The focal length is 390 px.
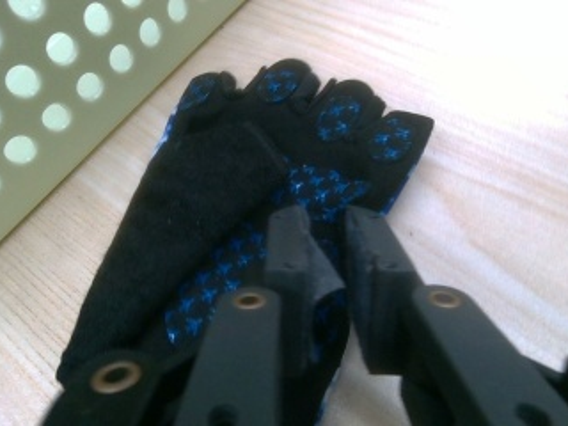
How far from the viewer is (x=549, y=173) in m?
0.12

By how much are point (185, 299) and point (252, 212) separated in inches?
1.06

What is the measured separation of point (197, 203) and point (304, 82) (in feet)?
0.19

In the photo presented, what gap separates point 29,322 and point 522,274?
14.8 centimetres

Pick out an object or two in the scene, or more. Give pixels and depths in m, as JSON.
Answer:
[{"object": "glove", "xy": [205, 194], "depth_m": 0.100}, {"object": "basket", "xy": [0, 134], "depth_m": 0.115}]

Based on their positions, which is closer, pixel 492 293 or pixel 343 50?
pixel 492 293

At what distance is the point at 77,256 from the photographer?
5.07 inches

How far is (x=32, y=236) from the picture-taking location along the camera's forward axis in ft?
0.44

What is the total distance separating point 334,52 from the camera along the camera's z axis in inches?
6.09

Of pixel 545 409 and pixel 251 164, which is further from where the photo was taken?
pixel 251 164

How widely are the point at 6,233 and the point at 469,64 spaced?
17.6 cm

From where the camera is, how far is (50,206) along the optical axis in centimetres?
13.9

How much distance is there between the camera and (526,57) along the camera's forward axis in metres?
0.14

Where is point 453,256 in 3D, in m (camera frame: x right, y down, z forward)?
(0.049, 0.013, 0.112)

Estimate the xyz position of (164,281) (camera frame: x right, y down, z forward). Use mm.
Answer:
(-28, 16, 91)

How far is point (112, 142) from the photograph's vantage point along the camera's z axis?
5.85 inches

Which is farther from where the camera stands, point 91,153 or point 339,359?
point 91,153

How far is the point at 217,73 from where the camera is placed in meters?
0.14
